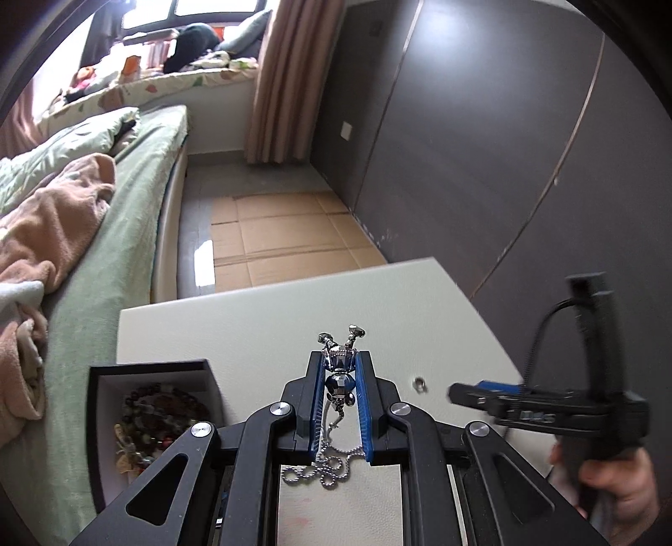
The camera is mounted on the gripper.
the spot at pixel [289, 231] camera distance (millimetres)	1074
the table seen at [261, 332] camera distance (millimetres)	245
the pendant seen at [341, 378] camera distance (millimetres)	116
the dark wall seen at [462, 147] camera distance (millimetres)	621
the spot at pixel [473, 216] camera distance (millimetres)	656
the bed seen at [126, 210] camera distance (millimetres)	327
